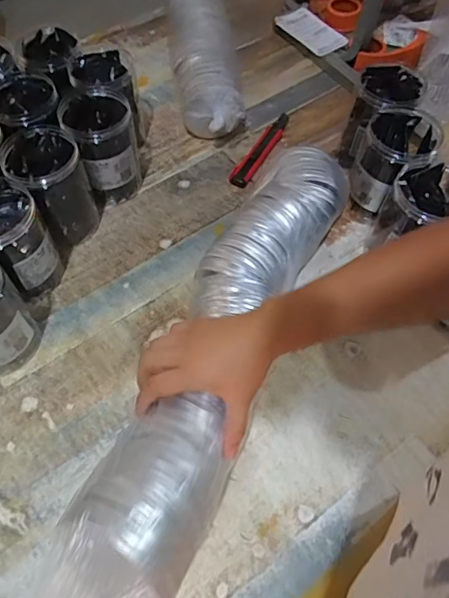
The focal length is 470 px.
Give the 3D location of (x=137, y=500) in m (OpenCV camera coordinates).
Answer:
(-0.064, 0.145, 0.352)

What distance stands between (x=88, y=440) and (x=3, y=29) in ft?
7.164

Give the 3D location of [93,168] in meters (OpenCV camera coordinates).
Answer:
(-0.180, -0.180, 0.619)

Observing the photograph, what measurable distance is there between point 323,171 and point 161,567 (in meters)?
0.482

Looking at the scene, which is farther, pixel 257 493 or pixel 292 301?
pixel 257 493

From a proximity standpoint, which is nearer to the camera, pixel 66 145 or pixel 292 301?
pixel 292 301

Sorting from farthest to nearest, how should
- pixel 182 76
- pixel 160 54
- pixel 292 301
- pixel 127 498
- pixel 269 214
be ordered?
pixel 160 54
pixel 182 76
pixel 269 214
pixel 292 301
pixel 127 498

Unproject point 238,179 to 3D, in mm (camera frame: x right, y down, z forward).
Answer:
(21, -193, 732)

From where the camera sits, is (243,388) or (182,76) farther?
(182,76)

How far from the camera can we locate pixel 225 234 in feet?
1.840

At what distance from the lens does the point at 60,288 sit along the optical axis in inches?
24.71

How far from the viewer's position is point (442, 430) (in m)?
0.560

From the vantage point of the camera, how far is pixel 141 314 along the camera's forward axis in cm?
61.5

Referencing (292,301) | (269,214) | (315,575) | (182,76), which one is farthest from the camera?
(182,76)

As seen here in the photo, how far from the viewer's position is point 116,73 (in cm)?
64.0

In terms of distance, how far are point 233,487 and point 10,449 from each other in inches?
9.93

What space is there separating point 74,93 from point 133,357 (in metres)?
0.367

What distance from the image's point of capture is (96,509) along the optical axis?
352 millimetres

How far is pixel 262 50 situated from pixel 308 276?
19.34 inches

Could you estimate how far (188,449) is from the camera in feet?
1.332

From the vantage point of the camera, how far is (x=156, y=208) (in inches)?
27.27

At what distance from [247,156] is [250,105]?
0.135 meters

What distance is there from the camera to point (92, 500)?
0.359 m
